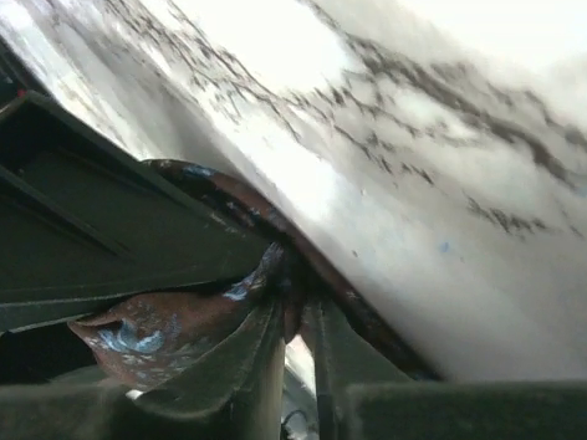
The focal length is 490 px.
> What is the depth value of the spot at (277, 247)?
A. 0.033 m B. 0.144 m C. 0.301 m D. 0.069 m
B
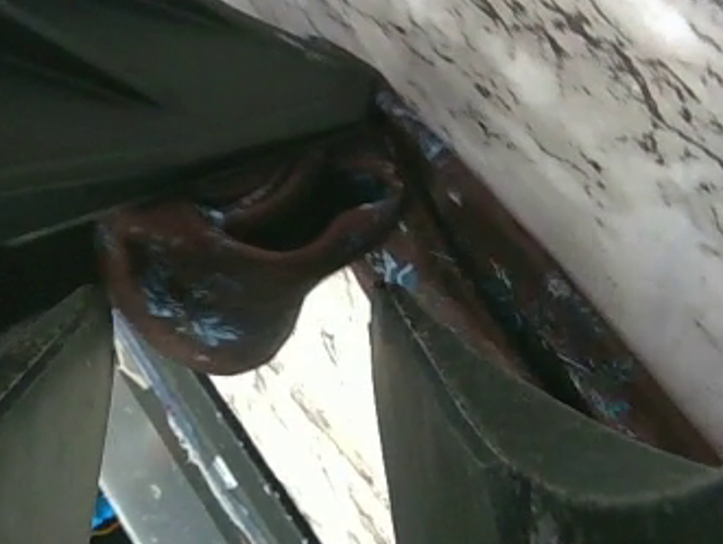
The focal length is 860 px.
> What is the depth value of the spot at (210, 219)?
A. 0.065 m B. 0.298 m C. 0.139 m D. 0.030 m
C
